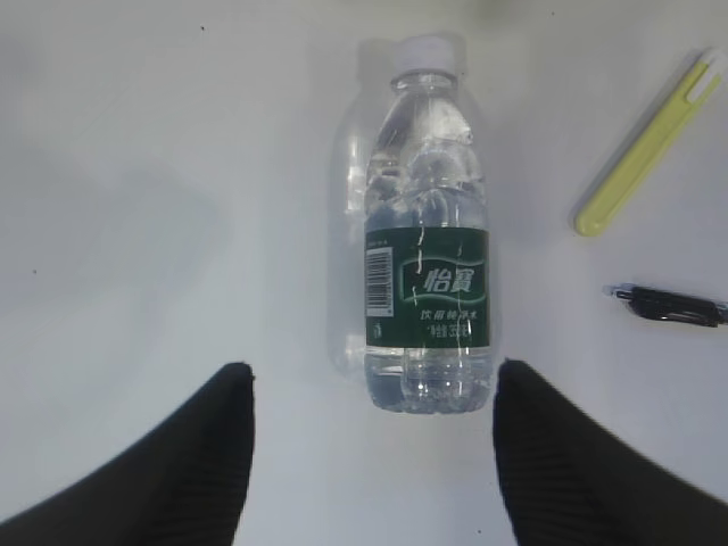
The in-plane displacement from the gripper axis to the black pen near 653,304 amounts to 6.0 inches to the right and 2.4 inches down.
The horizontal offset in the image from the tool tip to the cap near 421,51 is 0.9 inches to the right.
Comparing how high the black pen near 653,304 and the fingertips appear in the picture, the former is higher.
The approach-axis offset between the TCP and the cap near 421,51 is 7.4 inches.
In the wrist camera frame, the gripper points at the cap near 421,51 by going up.
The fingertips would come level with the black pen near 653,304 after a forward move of 6.8 inches.
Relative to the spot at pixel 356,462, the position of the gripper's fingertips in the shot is higher.
